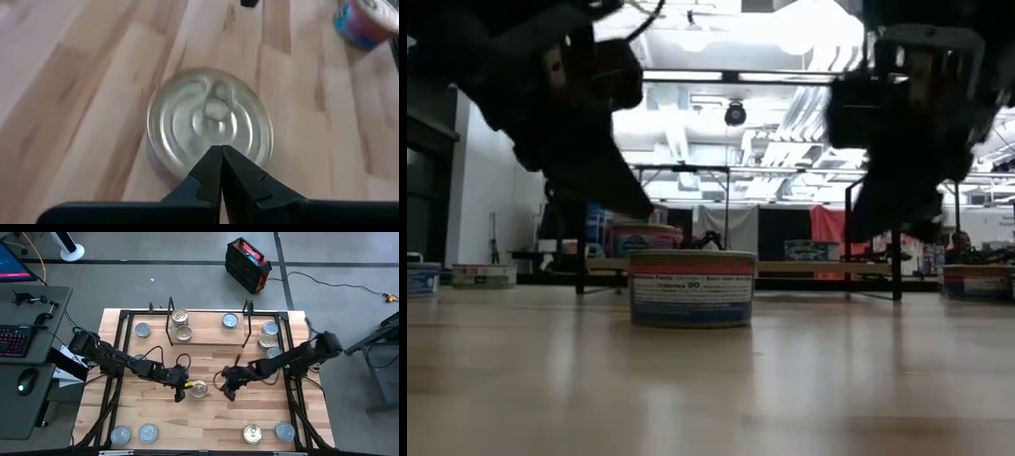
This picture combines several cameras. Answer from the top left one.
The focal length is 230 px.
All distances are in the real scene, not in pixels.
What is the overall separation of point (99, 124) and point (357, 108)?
0.943ft

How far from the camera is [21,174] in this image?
142 millimetres

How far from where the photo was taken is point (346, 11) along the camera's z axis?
0.316m

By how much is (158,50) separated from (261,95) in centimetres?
11.3

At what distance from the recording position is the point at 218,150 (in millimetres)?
98

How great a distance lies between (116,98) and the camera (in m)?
0.185

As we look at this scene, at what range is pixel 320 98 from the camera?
0.262 meters

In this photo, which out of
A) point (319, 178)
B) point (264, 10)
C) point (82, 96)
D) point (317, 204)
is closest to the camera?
point (317, 204)

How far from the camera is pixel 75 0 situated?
0.215 meters

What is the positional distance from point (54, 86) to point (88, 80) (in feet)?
0.079

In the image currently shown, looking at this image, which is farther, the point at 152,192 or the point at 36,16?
the point at 36,16

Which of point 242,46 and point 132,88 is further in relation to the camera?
point 242,46

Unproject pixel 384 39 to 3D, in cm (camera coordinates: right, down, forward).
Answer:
(25.0, -9.8, 30.5)

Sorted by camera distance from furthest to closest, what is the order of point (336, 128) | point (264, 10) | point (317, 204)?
point (264, 10) > point (336, 128) > point (317, 204)

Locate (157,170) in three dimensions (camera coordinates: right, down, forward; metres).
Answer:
(-0.031, 0.044, 0.169)

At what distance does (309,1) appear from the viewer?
35.2cm

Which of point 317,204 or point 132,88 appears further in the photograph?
point 132,88

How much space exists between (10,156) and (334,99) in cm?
31.0

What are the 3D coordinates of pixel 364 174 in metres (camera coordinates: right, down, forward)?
(0.172, 0.065, 0.231)

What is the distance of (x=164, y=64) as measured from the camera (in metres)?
0.214

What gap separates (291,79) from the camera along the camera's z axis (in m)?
0.259

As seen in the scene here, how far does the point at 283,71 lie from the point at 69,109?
0.219 meters

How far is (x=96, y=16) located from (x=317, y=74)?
25.5 centimetres
